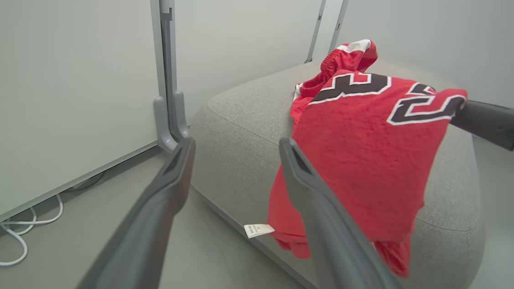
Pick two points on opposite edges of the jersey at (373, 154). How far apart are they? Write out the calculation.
Actual span ≈ 10.9 cm
Opposite edges: (293, 128), (429, 173)
Span in the image = √((429 - 293)² + (173 - 128)²) = 143 px
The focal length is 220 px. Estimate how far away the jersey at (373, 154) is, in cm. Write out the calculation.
Depth = focal length · actual span / span in the image = 220 · 10.9 / 143 = 16.8 cm
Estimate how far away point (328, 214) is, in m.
0.061
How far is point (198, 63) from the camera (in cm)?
80.2
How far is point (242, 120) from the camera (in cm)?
44.7
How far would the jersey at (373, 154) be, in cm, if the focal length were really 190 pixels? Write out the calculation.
Depth = focal length · actual span / span in the image = 190 · 10.9 / 143 = 14.5 cm
